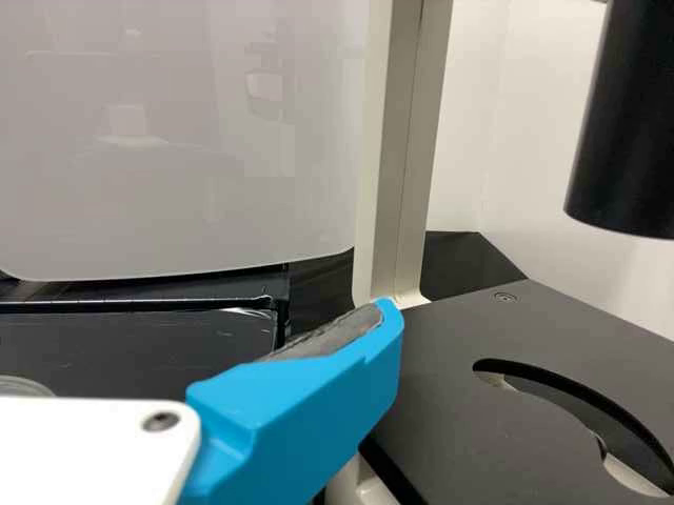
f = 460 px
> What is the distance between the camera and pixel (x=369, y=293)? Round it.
29 centimeters.
